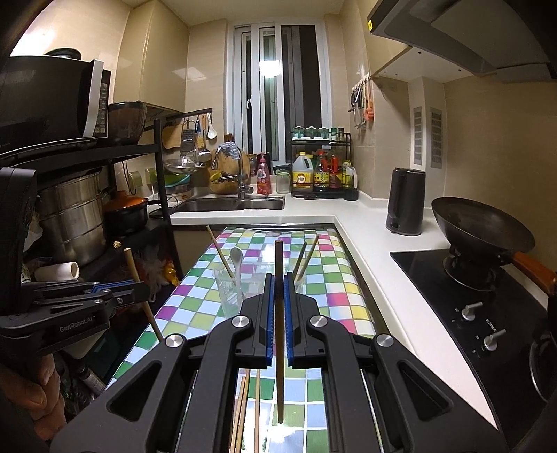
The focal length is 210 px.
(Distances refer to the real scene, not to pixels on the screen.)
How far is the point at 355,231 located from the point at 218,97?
130.8 cm

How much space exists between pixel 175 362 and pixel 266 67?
1.763 metres

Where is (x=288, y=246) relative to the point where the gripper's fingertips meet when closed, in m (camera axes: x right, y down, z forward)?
(0.034, 0.028, 0.630)

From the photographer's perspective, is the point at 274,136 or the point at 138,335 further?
the point at 274,136

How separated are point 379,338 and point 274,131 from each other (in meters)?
1.587

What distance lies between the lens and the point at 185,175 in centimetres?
130.9

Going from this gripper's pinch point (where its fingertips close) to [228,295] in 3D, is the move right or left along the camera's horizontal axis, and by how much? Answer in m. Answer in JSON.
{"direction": "left", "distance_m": 0.086}

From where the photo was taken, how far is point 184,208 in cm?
122.8

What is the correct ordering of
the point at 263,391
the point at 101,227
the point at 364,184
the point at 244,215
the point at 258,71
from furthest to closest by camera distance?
1. the point at 258,71
2. the point at 364,184
3. the point at 244,215
4. the point at 101,227
5. the point at 263,391

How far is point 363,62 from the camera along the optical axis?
0.846 m

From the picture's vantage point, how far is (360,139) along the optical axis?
1118mm

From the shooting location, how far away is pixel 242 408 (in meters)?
0.233

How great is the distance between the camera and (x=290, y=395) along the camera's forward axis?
26.1 cm

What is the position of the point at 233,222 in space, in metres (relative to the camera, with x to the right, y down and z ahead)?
(-0.206, -0.027, 0.978)

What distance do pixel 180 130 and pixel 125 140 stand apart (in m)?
0.808

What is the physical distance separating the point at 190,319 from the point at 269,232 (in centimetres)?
53.2

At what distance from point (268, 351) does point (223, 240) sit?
787 millimetres

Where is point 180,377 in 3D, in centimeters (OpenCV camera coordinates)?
(-3.1, 4.8, 5.1)

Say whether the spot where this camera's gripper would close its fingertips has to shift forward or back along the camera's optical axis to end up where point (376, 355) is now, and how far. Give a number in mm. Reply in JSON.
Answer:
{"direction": "back", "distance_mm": 73}

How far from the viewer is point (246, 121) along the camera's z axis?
1.456m

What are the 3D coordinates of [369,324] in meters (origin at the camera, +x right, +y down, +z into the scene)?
(0.195, 0.205, 0.394)

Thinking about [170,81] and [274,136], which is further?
[274,136]

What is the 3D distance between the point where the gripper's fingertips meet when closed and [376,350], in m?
0.079

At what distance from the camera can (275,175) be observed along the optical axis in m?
1.486

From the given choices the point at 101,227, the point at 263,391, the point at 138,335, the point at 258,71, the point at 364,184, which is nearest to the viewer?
the point at 263,391

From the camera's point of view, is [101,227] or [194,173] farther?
[194,173]

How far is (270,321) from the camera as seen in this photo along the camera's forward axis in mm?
81
